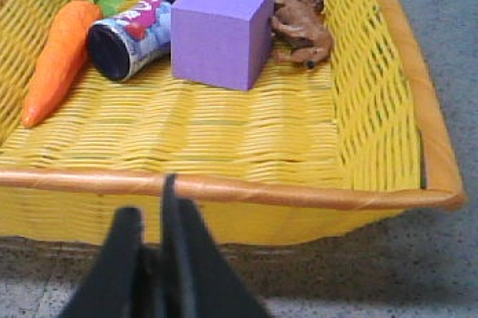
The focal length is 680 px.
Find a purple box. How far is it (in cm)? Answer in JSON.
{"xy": [221, 32], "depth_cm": 47.3}
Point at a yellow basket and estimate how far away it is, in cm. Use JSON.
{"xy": [123, 187], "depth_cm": 29.4}
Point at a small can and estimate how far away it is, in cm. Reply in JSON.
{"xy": [134, 32], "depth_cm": 49.5}
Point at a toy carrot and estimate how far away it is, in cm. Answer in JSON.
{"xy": [58, 58], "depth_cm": 49.2}
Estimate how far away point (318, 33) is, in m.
0.51
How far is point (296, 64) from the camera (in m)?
0.51
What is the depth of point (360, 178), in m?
0.36
